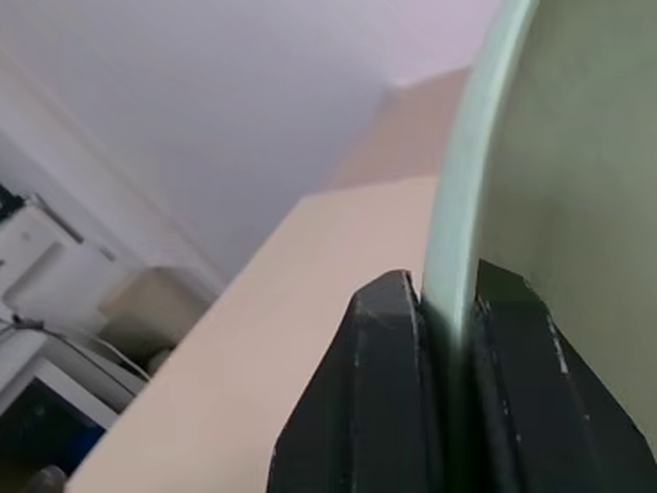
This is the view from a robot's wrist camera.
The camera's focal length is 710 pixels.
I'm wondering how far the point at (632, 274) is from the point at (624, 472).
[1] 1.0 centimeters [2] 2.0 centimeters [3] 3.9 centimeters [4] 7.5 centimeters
[4] 7.5 centimeters
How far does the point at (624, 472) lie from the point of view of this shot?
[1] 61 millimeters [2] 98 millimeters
[1] 61 millimeters
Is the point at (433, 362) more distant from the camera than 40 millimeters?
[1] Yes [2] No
[1] Yes
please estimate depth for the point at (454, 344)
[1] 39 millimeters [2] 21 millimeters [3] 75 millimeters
[3] 75 millimeters
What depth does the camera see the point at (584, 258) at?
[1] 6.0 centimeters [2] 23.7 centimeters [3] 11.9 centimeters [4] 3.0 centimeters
[3] 11.9 centimeters
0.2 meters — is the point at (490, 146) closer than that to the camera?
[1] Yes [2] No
[1] Yes
